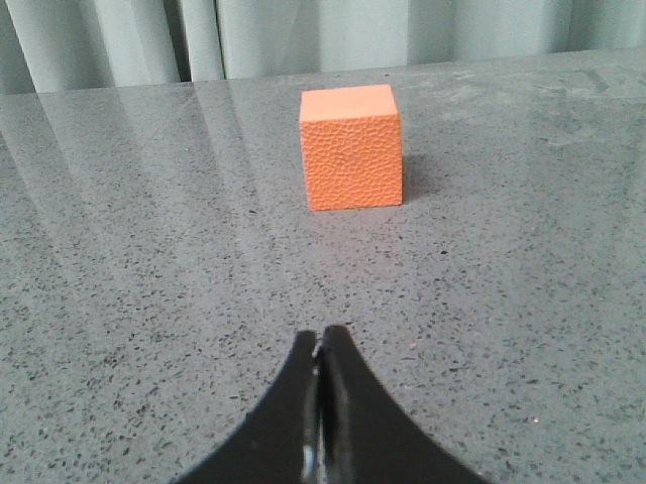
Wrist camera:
What is the Euclidean distance between the surface at 457,469 and the orange cube seen at 351,146?
Close to 24.3 cm.
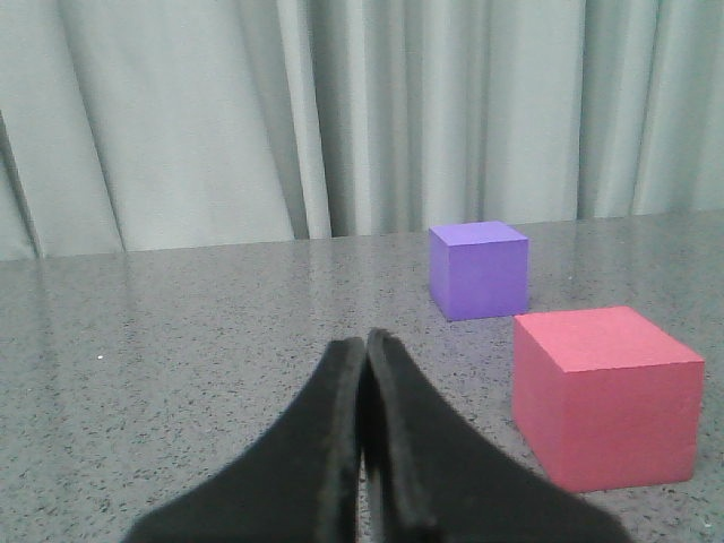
What is the Euclidean distance between the surface at 200,131 and the surface at 422,213?
Close to 27.8 cm.
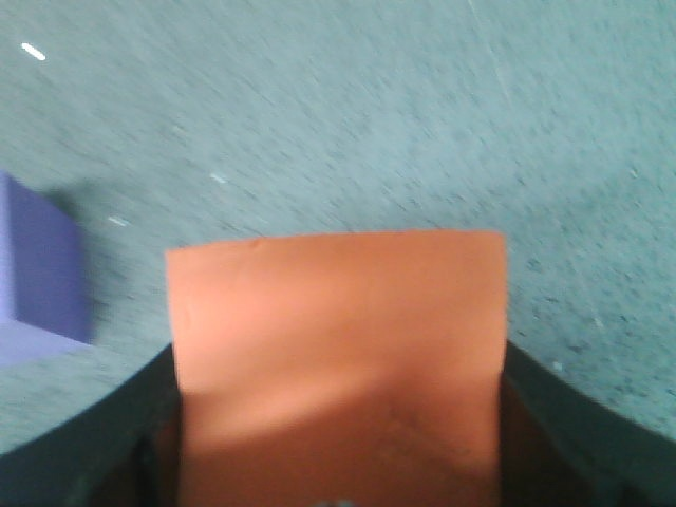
What is the Euclidean distance between the surface at 263,62 and the orange cube seen at 338,364?
Close to 23.6 cm.
